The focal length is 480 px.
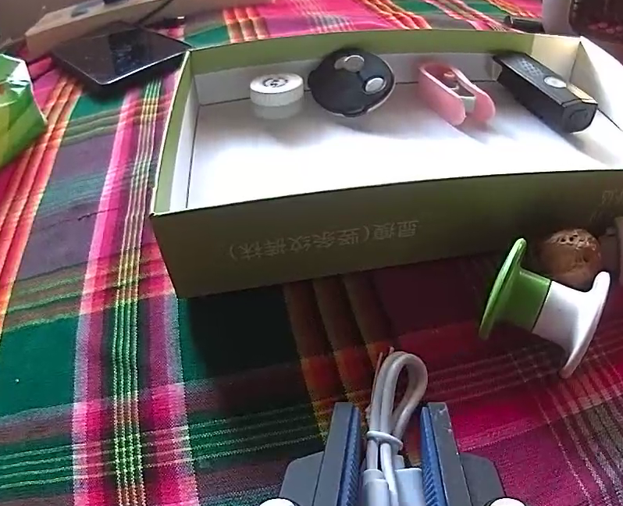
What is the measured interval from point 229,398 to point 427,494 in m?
0.067

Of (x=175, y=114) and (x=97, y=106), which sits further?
(x=97, y=106)

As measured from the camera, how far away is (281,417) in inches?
5.11

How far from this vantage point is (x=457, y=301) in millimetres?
154

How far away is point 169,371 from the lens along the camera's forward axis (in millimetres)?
143

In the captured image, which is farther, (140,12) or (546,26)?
(140,12)

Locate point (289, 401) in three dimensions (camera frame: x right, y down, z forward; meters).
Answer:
(-0.007, 0.042, 0.133)

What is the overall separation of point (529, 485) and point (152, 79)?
31.3cm

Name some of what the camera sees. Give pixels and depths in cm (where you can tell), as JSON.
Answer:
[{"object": "coiled white USB cable", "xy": [389, 468]}, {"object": "pink clip", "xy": [456, 94], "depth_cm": 22.2}, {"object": "dark phone", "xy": [120, 52], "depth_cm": 32.4}, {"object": "green-sided open box", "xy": [389, 234], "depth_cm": 15.2}, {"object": "black round fob", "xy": [350, 83], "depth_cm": 23.4}, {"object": "white disc", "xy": [276, 91], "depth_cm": 22.6}]

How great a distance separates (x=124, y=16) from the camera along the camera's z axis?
39.8 centimetres

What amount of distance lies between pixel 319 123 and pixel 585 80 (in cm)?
17.5

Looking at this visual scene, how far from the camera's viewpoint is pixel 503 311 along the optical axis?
126mm

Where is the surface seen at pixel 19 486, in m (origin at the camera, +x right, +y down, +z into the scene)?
(-0.093, 0.067, 0.116)

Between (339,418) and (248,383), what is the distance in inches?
1.59

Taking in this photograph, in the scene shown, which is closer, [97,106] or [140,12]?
[97,106]

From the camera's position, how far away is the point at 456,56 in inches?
10.14

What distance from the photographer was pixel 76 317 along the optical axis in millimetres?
160

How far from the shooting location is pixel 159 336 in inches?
6.00
